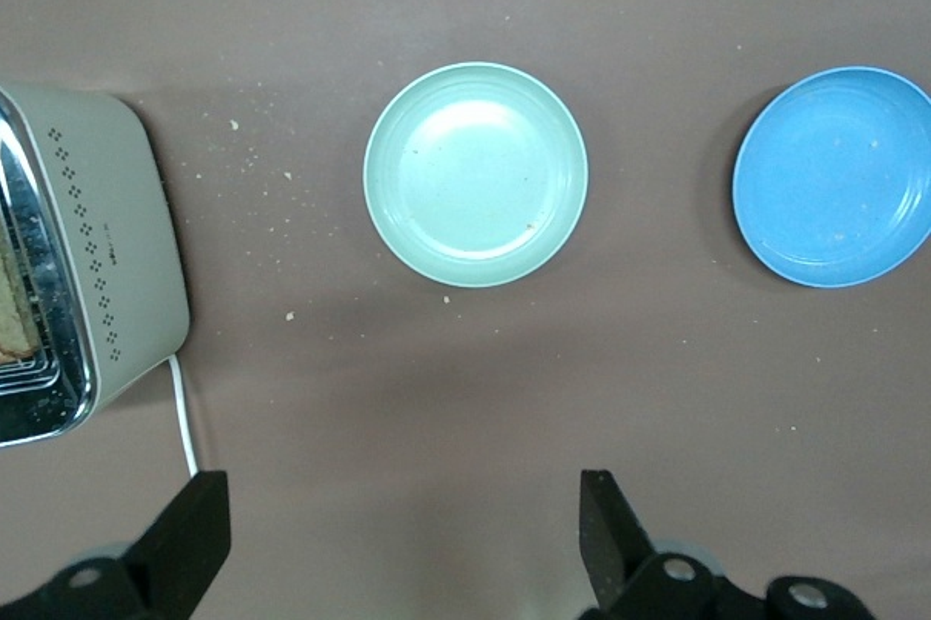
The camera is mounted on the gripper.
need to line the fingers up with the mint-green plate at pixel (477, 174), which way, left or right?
right
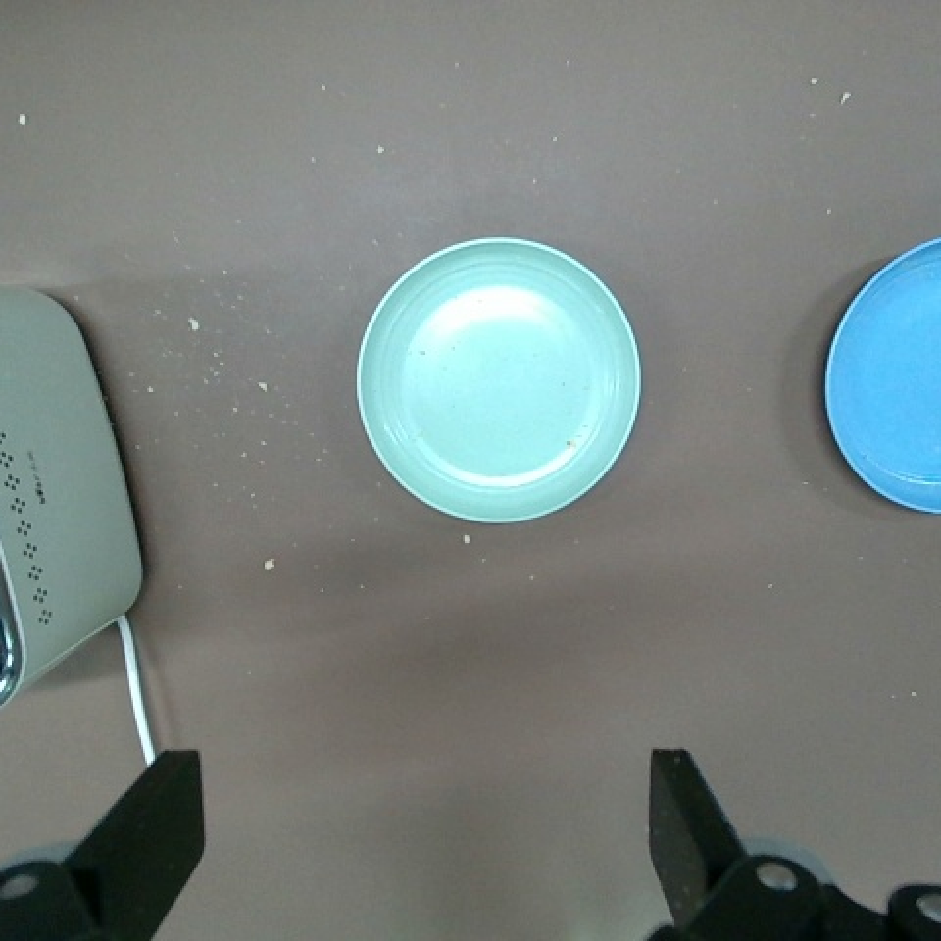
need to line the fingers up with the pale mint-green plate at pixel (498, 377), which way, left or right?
right
